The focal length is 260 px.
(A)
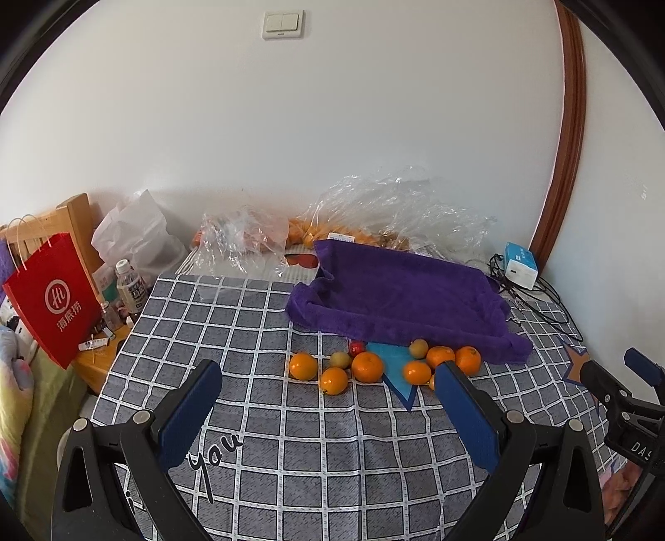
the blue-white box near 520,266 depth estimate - 50 centimetres
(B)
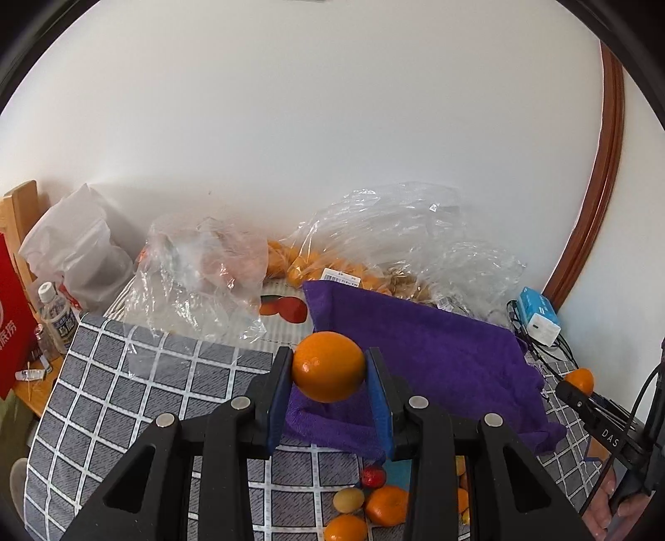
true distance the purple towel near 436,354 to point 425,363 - 3 centimetres
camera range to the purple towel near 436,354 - 33 centimetres
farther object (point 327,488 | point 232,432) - point 327,488
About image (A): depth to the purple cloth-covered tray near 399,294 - 44 centimetres
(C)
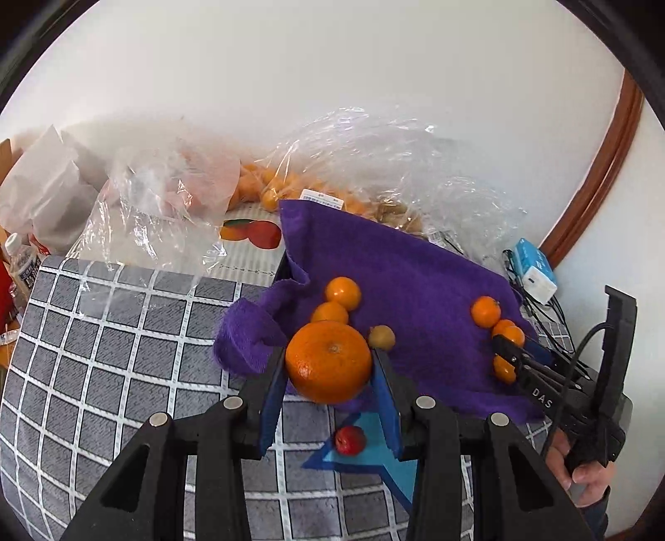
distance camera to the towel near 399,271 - 31 centimetres
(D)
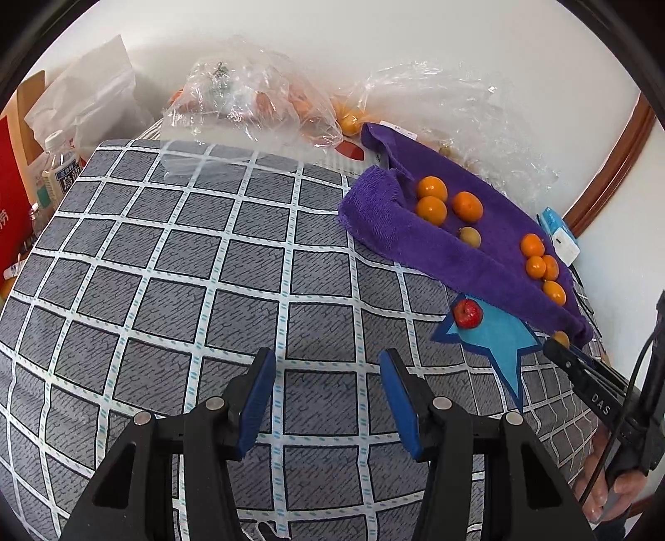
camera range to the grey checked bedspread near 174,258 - 13 centimetres
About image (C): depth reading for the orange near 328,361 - 10 centimetres
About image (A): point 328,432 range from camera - 24 centimetres
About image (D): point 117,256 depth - 12 centimetres
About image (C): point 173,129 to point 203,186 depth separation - 6 centimetres
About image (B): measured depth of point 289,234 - 43 centimetres
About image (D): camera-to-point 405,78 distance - 28 centimetres
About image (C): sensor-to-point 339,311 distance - 21 centimetres
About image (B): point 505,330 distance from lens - 35 centimetres
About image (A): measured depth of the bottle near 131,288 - 41 centimetres
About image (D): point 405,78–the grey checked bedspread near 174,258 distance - 39 centimetres
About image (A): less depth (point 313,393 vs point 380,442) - point 380,442
